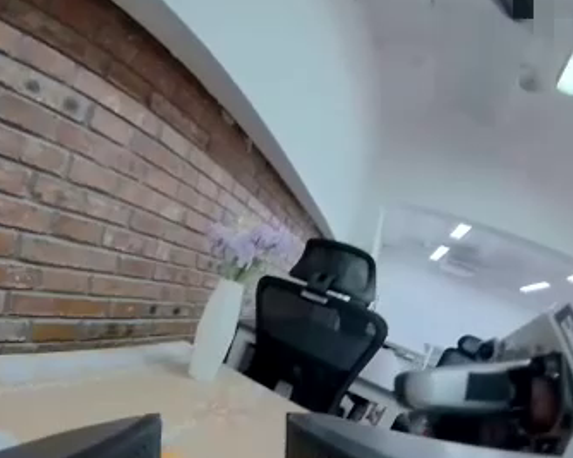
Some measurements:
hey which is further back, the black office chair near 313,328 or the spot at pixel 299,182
spot at pixel 299,182

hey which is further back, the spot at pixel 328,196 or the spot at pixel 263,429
spot at pixel 328,196

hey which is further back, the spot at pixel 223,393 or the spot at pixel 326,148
spot at pixel 326,148

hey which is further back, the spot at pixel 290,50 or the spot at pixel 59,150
spot at pixel 290,50

